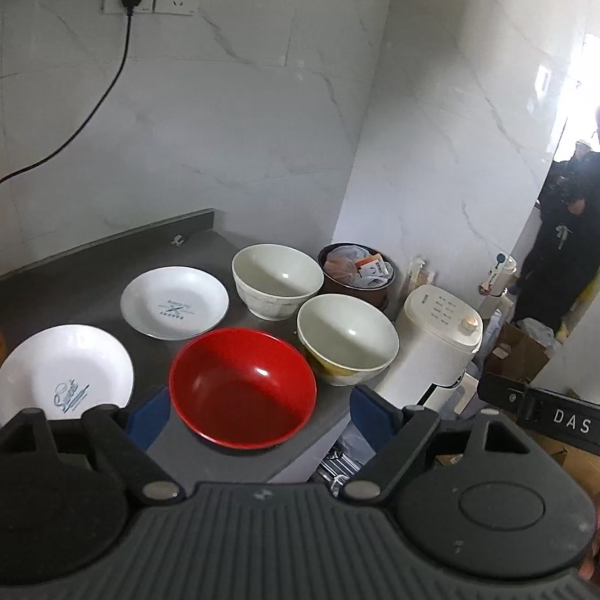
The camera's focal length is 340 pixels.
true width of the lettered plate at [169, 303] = 17.8 cm.
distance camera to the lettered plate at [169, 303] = 57.5 cm.
